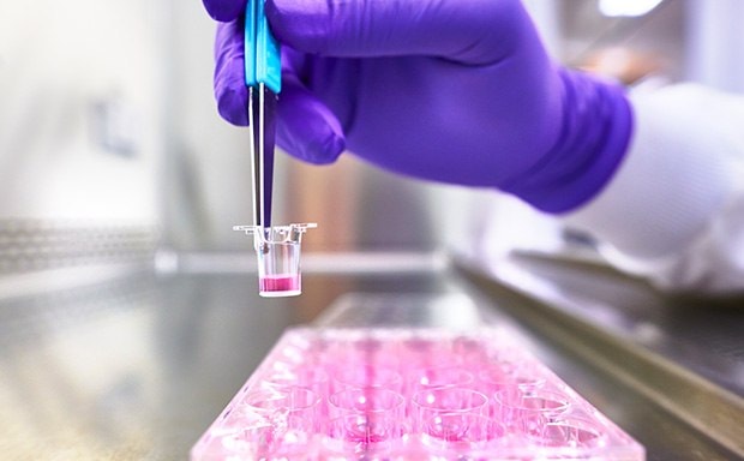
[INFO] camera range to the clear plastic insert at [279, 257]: 20.8 centimetres
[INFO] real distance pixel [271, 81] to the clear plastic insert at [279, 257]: 4.2 centimetres
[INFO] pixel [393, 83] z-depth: 30.4 centimetres
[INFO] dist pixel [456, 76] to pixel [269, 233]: 11.1 centimetres
